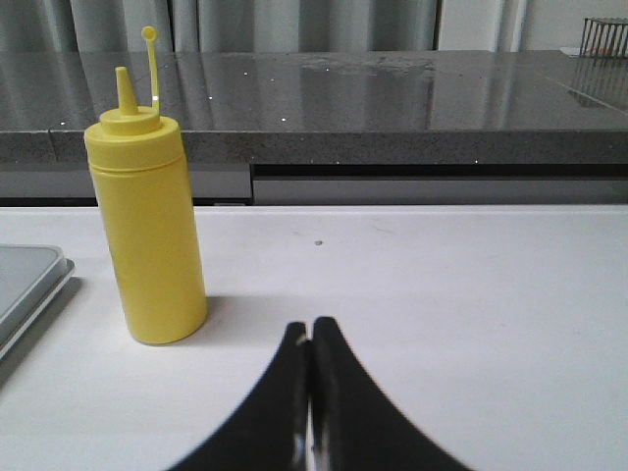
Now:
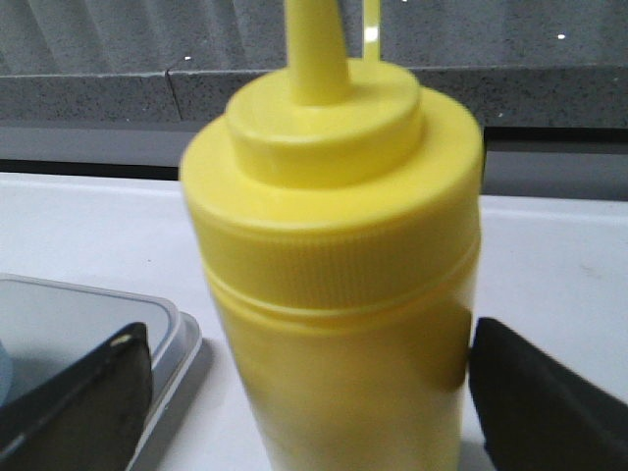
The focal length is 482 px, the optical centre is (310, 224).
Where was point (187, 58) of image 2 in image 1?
[62, 123]
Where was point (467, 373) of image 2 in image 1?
on the gripper
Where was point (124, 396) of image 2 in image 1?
on the gripper
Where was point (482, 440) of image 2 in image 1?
[227, 295]
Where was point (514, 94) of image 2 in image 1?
[257, 146]
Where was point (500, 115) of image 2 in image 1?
[252, 157]
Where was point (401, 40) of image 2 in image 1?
[201, 118]
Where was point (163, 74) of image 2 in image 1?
[46, 131]
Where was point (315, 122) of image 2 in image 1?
[127, 119]
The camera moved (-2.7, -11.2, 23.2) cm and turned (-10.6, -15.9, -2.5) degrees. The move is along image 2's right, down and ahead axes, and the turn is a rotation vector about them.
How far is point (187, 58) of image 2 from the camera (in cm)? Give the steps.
Match in image 1: (62, 123)
Lens distortion: small
Without the rotation = (62, 123) rotated by (10.6, 15.9, 2.5) degrees = (211, 32)
Shift in y = 32 - 58 = -26 px
Pixels from centre = 32 - 224 = -192 px
Depth = (focal length * move down - pixels from centre * move ahead) / shift = (482 * (-11.2) - (-192) * 23.2) / (-26) = (-5398.4 - (-4454.4)) / (-26) = -944 / (-26) = 36.3 cm
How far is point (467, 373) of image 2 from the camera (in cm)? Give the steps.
Match in image 1: it moves with the camera, so can't triangulate
Estimated depth ≈ 11.7 cm
